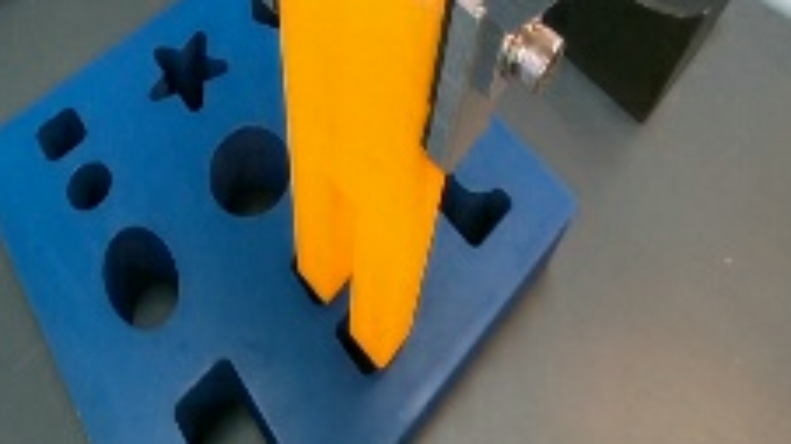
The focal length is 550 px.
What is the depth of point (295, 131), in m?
0.177
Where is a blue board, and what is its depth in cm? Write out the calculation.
Pixel: (155, 176)
Opposite edges: (16, 119), (416, 426)
Apparent size = sqrt((416 - 16)^2 + (426 - 119)^2) = 504 px
Physical size ≈ 24.0 cm
Depth = focal length * physical size / apparent size = 550 * 24.0 / 504 = 26.2 cm
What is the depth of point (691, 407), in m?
0.280
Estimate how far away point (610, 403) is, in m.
0.281
